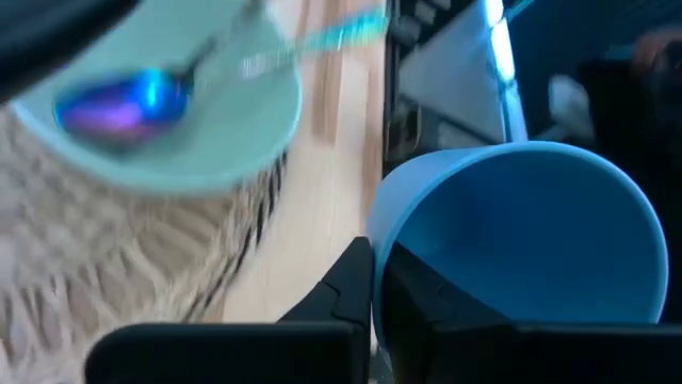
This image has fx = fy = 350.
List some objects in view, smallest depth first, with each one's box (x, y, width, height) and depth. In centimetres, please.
iridescent metal spoon: [54, 0, 334, 149], 19.3 cm
woven placemat: [0, 108, 286, 276], 19.6 cm
light green bowl: [13, 0, 289, 195], 23.3 cm

